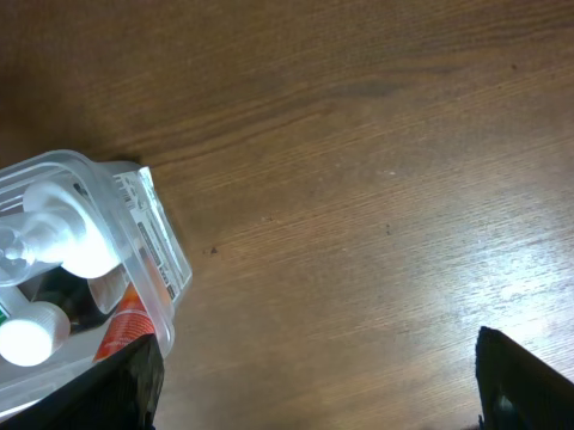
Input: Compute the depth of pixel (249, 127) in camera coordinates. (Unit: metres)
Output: 0.299 metres
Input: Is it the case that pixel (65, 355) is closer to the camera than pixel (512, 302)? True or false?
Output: True
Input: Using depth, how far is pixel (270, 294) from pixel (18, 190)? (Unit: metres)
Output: 0.190 metres
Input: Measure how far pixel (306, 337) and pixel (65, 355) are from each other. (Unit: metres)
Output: 0.182 metres
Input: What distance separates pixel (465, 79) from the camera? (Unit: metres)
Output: 0.287 metres
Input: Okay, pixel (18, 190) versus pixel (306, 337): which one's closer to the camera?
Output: Pixel (18, 190)
